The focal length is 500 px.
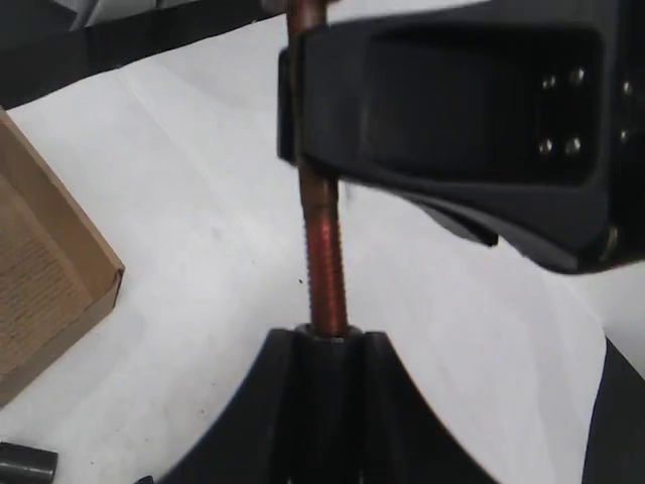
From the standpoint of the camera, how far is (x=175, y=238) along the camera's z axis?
0.39m

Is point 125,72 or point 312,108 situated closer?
point 312,108

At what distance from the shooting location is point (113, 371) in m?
0.31

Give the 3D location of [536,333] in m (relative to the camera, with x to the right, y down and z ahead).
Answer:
(0.217, 0.114, 0.509)

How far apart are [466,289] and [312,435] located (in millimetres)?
422

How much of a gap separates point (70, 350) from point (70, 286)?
43mm

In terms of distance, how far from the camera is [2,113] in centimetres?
33.5

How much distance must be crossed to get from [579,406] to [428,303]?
176mm

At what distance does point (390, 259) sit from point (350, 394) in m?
0.38

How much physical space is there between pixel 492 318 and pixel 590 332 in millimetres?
138

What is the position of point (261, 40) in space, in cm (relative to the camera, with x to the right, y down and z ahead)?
(-7.5, -21.8, 60.5)

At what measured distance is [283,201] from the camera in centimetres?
46.2

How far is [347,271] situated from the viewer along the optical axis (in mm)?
444

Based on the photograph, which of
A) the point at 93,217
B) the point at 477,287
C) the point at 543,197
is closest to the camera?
the point at 543,197

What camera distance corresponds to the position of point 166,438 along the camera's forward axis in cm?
30.4

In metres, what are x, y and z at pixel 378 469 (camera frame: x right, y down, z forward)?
(0.010, 0.044, 0.090)

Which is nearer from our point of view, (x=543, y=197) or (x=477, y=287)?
(x=543, y=197)

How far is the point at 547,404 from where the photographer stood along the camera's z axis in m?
0.46

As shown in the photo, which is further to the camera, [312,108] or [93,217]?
[93,217]

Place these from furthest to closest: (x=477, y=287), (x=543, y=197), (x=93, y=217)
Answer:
(x=477, y=287) → (x=93, y=217) → (x=543, y=197)

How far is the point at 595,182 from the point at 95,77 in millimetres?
452

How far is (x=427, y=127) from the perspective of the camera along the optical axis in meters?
0.11

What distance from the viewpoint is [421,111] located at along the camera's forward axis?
0.344 ft
